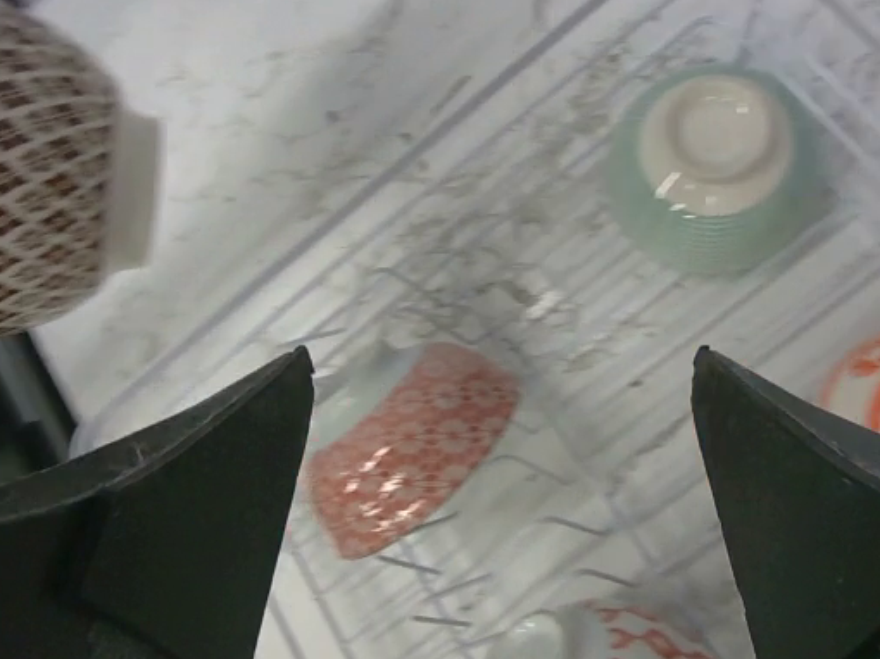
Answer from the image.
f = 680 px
> The green bowl at pixel (703, 245): nearer than 300 mm to the end effector's fingertips?
yes
> The orange-and-white patterned bowl at pixel (418, 414): nearer than 90 mm to the end effector's fingertips?
no
> The brown patterned bowl at pixel (57, 164): nearer than 300 mm to the end effector's fingertips?
yes
> The dish rack at pixel (484, 242): nearer than 100 mm to the end effector's fingertips?
no
